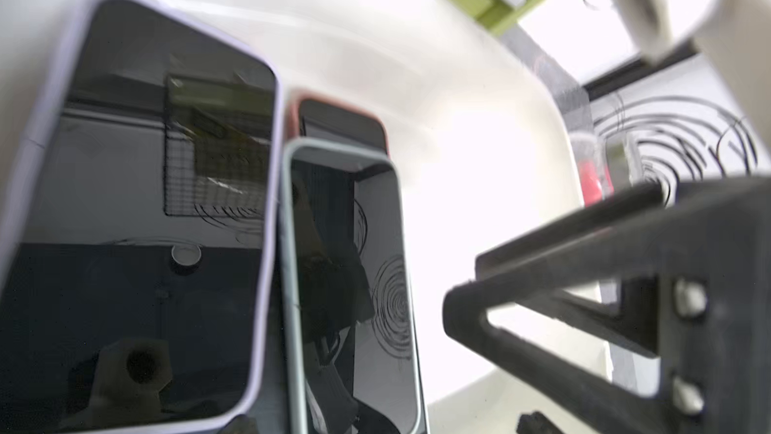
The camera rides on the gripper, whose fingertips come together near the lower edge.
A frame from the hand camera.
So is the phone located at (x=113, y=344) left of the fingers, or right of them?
left
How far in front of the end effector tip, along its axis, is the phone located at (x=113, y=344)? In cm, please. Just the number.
1.4
